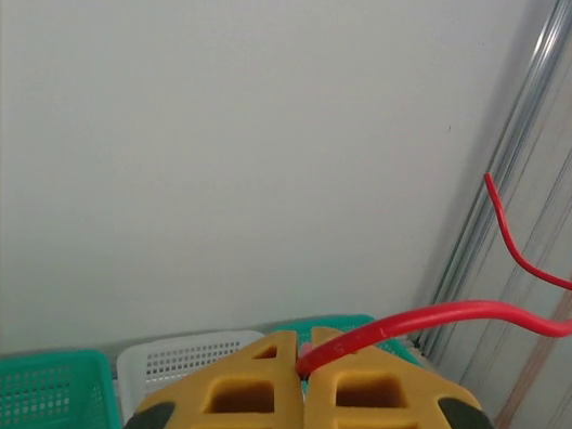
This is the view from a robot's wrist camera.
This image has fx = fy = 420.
1. Please report the distance between the lens and the point at (21, 43).
About 21 in
2. How much distance separates the camera from the point at (489, 238)?
About 37 in
3. From where this photo was taken, how far away is the point at (455, 295)?
About 40 in
4. When you look at this picture and think about how far things are from the camera, which would you say is nearer, the point at (486, 216) or the point at (101, 327)?
The point at (101, 327)
